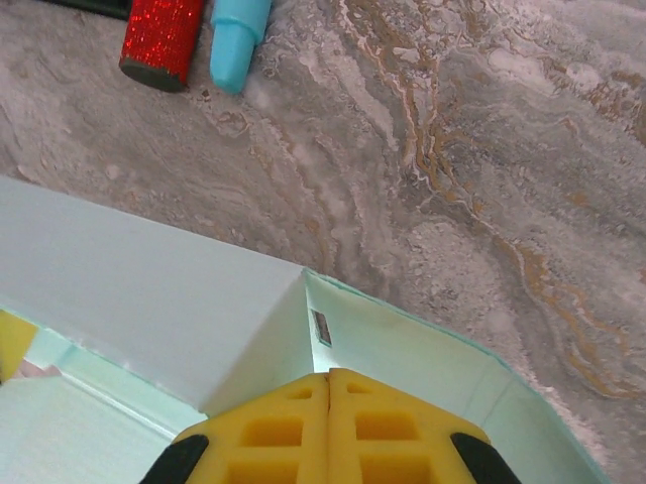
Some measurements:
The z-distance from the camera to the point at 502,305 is 20cm.
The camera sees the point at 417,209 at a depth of 22cm.
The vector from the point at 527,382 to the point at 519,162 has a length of 11cm.
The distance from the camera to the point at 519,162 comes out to 21cm.
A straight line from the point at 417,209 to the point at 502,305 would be 7cm long.
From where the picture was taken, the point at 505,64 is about 22cm away.
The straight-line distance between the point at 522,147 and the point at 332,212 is 11cm.
